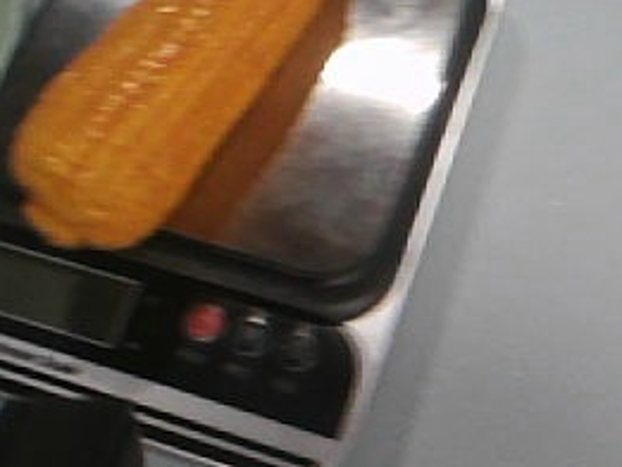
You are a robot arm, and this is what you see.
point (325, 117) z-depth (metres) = 0.355
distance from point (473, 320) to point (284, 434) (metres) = 0.071
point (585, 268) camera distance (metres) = 0.360
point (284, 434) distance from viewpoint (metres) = 0.328
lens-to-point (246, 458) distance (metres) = 0.327
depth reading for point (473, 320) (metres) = 0.359
